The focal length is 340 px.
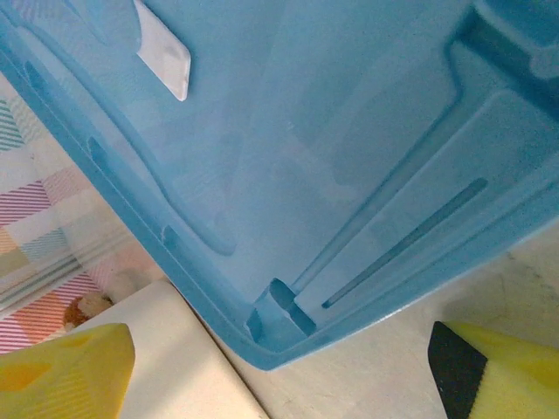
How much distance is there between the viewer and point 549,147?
0.049m

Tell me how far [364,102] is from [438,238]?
32mm

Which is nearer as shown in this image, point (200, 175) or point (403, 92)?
point (403, 92)

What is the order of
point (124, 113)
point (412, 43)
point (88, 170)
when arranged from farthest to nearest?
point (88, 170), point (124, 113), point (412, 43)

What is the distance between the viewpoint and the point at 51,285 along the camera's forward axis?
2.611 feet

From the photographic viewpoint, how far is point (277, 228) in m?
0.113

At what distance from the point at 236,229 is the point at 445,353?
0.265 feet

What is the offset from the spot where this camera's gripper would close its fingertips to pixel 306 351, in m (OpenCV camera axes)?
(0.010, 0.016, 0.033)

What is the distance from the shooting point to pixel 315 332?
12.5 centimetres

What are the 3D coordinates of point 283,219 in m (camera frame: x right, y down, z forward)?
(0.003, 0.003, 0.108)

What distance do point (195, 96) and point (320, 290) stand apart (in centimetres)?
7.4

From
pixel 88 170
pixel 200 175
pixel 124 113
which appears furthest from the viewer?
pixel 88 170

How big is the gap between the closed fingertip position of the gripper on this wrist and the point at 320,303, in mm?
28

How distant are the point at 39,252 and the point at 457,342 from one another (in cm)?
83.0

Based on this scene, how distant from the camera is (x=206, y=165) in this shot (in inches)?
4.91

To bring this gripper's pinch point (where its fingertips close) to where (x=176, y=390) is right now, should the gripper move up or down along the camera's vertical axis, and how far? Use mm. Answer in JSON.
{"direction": "down", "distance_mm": 87}

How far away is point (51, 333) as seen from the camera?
755mm

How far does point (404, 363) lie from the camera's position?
0.363ft

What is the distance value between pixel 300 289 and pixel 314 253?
2.3cm

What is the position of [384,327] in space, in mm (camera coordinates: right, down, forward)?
(35, 37, 109)

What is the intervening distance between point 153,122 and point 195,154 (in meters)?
0.027

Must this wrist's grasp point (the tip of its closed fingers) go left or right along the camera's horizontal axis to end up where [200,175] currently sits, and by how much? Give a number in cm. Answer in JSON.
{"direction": "left", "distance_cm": 3.0}

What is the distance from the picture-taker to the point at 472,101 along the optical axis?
0.054 metres

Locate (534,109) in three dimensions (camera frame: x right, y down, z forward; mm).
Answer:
(37, -14, 49)

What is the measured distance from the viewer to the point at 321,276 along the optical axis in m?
0.108

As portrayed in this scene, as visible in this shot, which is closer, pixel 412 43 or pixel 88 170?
pixel 412 43

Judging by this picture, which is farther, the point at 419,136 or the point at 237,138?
the point at 237,138
